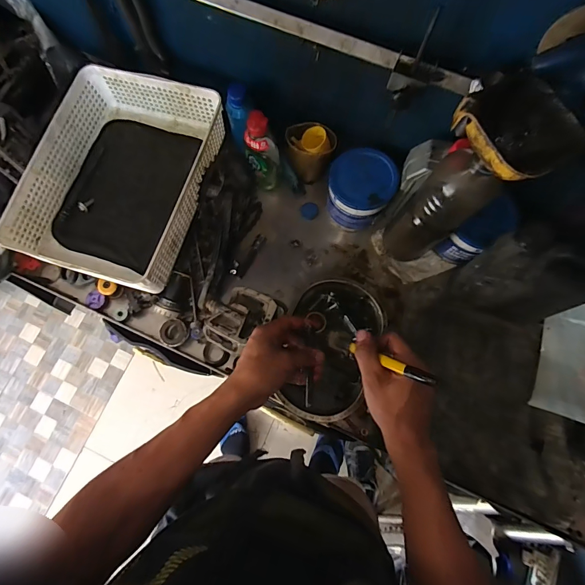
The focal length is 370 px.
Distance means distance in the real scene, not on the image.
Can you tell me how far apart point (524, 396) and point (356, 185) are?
1.339ft

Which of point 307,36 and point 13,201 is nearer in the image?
point 307,36

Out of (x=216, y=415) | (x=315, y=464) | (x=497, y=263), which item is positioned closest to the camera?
(x=216, y=415)

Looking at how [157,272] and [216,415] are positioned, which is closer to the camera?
[216,415]

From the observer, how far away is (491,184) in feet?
1.387

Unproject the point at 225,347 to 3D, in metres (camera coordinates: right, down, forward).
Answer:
(-0.100, 0.080, 0.539)

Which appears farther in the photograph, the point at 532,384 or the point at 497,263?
the point at 532,384

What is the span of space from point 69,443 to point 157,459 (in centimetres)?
121.2

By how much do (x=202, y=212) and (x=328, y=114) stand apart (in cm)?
25.1

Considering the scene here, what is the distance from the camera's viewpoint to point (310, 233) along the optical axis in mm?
651

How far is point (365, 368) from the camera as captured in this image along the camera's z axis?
43.4 centimetres

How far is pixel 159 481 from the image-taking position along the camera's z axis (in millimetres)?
378

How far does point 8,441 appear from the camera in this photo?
1.314 meters

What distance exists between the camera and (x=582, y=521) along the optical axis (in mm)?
536

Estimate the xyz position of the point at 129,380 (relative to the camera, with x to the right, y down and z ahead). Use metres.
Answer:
(-0.629, 0.338, 1.387)

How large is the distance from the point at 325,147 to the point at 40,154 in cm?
44.2

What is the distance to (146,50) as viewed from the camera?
0.586 metres

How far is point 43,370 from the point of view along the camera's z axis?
4.549 feet

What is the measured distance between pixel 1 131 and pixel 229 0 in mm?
380

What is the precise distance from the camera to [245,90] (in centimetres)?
53.6

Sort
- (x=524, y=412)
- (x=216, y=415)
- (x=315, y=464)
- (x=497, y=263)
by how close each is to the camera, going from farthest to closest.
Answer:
1. (x=315, y=464)
2. (x=524, y=412)
3. (x=497, y=263)
4. (x=216, y=415)

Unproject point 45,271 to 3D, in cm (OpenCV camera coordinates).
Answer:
(-43.6, -3.8, 62.9)

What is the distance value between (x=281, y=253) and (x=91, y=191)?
1.099ft
